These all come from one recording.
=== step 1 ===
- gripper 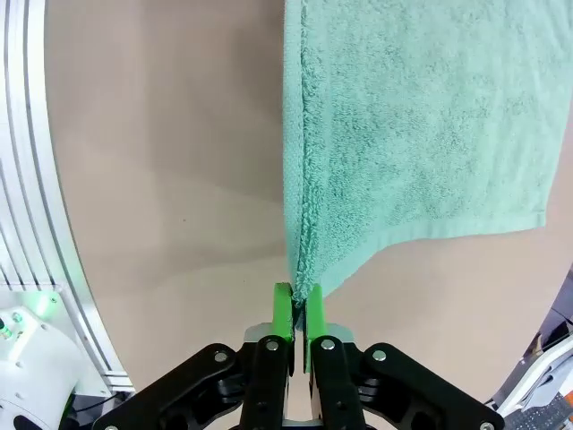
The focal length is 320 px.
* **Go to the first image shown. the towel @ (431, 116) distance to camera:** 187 millimeters
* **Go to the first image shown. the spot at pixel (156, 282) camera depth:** 222 millimeters
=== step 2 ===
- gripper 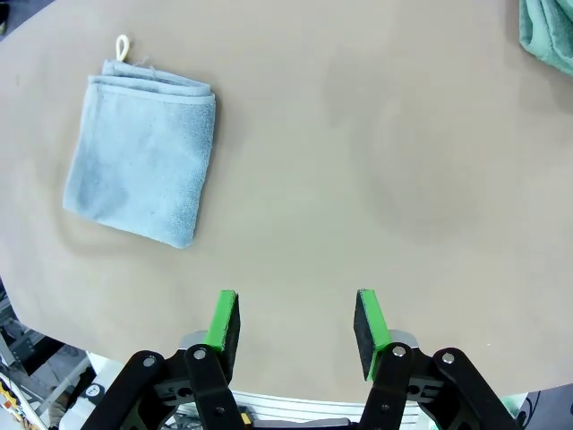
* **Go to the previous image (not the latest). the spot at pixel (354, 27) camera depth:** 157 millimeters
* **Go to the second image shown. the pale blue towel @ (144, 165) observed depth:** 338 millimeters
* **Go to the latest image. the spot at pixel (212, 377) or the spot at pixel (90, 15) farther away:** the spot at pixel (90, 15)
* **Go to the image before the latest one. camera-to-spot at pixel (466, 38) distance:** 166 millimeters
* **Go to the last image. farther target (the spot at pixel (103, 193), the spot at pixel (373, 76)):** the spot at pixel (103, 193)
